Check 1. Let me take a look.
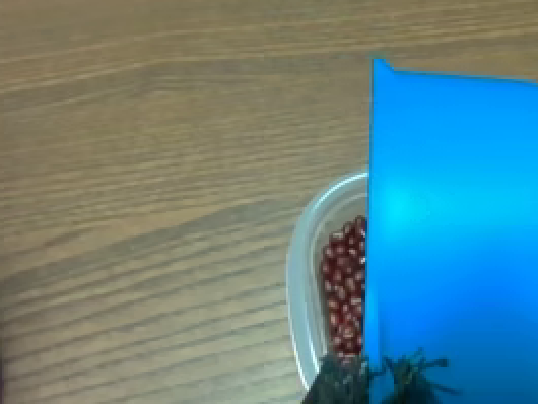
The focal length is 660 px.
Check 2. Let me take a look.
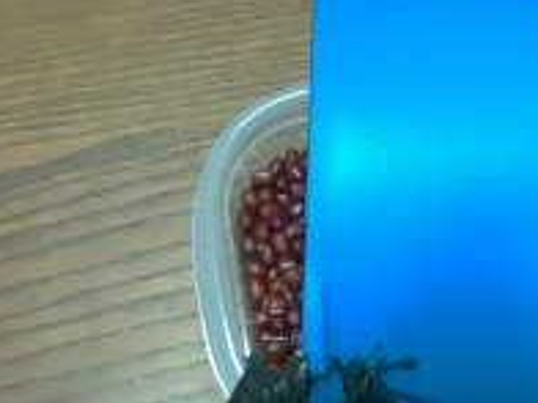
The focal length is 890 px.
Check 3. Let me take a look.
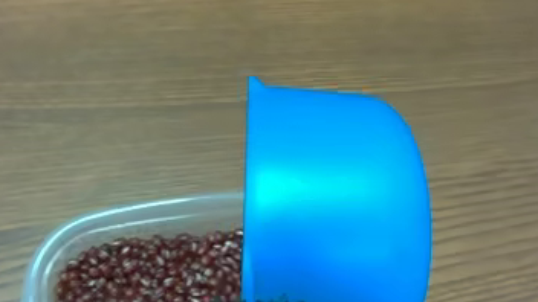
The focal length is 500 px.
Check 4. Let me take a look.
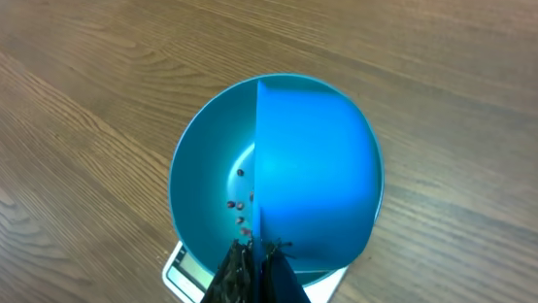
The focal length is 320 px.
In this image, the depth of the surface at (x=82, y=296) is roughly 358 mm.
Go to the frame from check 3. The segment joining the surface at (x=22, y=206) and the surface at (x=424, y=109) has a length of 335 mm.
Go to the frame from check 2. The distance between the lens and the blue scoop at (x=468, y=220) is 107 mm.
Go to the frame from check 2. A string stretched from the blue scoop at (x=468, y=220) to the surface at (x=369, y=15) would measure 33 mm.
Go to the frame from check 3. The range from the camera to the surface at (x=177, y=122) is 390 mm.
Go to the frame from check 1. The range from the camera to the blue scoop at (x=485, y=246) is 104 mm.
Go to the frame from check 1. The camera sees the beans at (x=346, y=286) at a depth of 278 mm.
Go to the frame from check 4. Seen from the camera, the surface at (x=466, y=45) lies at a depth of 334 mm.
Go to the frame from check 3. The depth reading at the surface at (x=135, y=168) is 365 mm.
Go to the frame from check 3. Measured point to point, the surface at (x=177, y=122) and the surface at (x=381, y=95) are 182 mm apart.
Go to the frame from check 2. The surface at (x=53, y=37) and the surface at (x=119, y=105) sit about 44 mm from each other.
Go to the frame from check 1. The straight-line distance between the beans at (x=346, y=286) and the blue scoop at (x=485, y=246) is 177 mm.
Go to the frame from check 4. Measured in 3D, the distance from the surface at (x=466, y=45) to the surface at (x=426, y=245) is 214 mm.
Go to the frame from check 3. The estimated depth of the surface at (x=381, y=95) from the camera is 444 mm.
